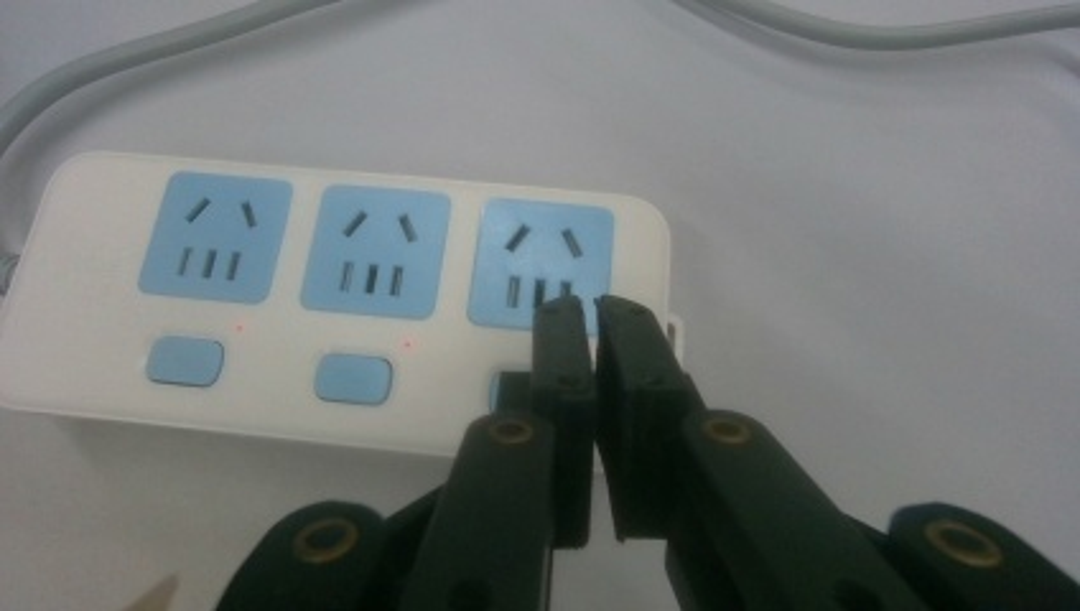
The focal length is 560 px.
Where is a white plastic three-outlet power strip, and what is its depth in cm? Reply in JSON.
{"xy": [345, 299], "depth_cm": 13.7}
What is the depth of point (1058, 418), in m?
0.159
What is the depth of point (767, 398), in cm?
16.1
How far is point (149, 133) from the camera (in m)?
0.183
